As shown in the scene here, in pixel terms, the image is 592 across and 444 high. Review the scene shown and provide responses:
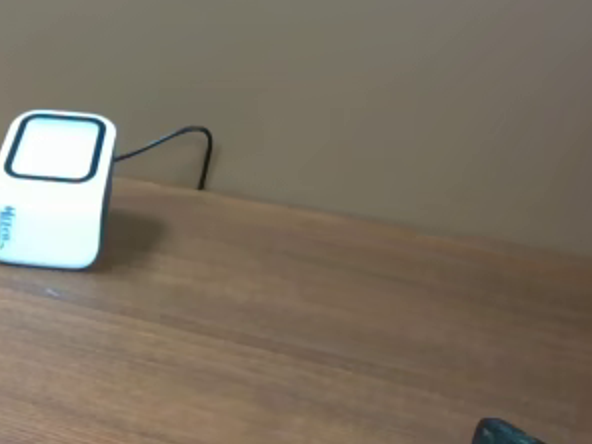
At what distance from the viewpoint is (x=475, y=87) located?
23.02 inches

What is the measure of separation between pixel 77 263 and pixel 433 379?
258 mm

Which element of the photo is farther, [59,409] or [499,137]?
[499,137]

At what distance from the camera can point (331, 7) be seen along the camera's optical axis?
56.3 centimetres

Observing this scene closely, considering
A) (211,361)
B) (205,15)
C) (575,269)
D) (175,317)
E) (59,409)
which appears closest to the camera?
(59,409)

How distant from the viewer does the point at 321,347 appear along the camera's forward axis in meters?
0.44

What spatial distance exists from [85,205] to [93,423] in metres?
0.17

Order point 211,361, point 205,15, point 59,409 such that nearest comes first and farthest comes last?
point 59,409 < point 211,361 < point 205,15

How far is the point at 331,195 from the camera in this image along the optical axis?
2.097 ft

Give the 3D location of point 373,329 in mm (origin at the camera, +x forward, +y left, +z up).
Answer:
(475, -51, -74)

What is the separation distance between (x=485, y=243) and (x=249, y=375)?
1.012ft

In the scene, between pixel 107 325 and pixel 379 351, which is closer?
pixel 107 325

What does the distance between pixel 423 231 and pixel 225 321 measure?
25.1 cm

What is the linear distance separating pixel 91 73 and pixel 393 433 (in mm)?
423

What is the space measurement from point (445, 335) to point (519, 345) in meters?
0.05

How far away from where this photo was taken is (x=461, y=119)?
598 mm

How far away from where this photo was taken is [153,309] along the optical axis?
1.469ft

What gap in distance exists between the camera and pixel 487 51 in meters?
0.57

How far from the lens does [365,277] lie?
21.31 inches

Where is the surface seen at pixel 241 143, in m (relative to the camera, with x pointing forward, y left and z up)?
(0.624, 0.054, 0.075)

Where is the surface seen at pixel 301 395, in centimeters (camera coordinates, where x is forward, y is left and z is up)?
(39.8, -0.1, -10.3)

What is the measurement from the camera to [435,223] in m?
0.64
